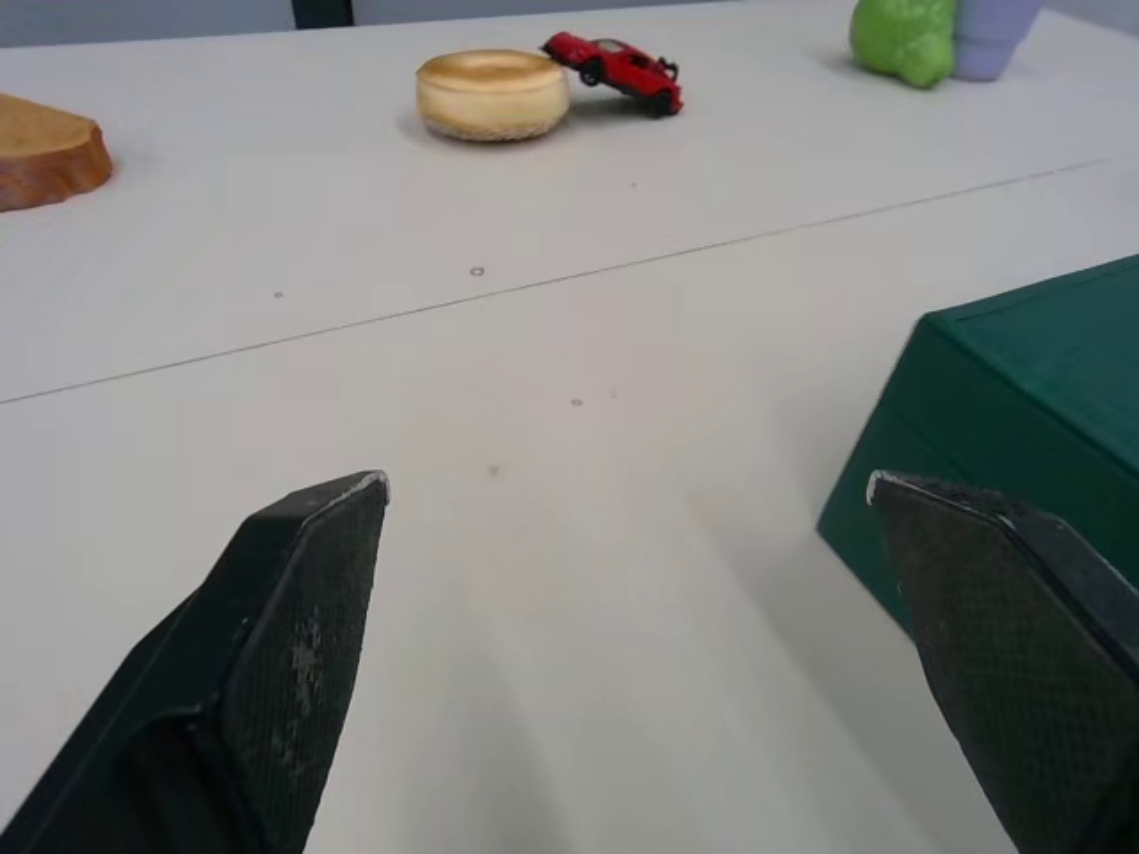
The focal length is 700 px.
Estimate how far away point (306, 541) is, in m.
0.07
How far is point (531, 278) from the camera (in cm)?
32.1
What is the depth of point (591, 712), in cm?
17.7
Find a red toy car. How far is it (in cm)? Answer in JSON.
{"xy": [607, 61], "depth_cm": 42.2}
